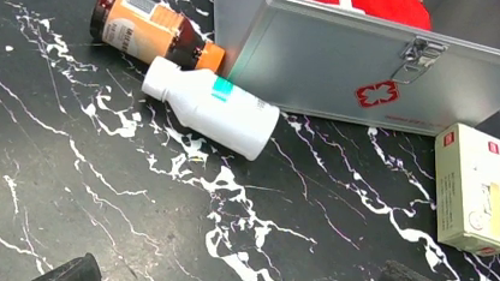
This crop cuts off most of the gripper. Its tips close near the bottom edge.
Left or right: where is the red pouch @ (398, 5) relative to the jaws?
right

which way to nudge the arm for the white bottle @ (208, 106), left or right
left

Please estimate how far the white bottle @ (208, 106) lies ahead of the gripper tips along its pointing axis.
about 19.2 cm

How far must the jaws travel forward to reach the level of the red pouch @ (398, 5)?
about 35.1 cm

